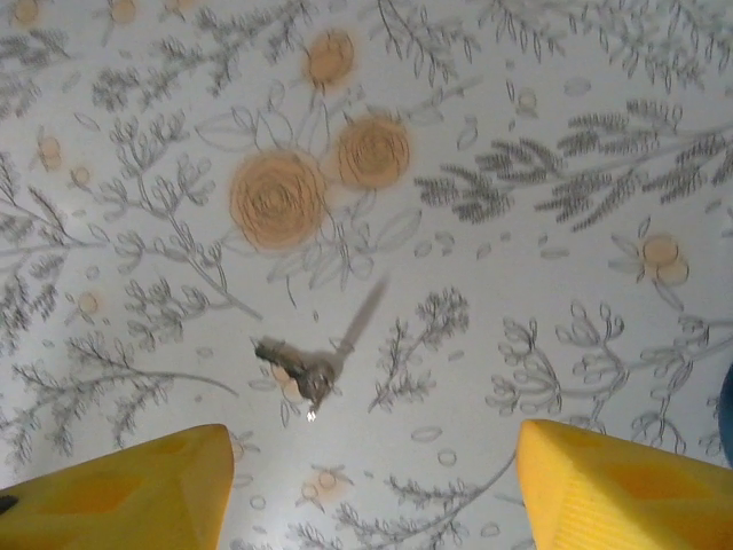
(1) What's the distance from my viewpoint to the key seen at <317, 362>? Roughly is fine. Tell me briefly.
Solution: The camera sees the key seen at <317, 362> at a depth of 17 cm.
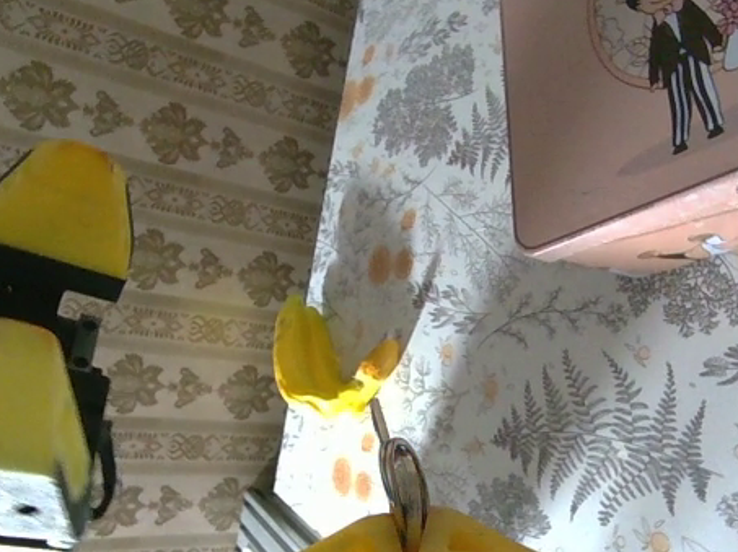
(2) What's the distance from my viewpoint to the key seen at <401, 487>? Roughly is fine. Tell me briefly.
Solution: The camera sees the key seen at <401, 487> at a depth of 8 cm.
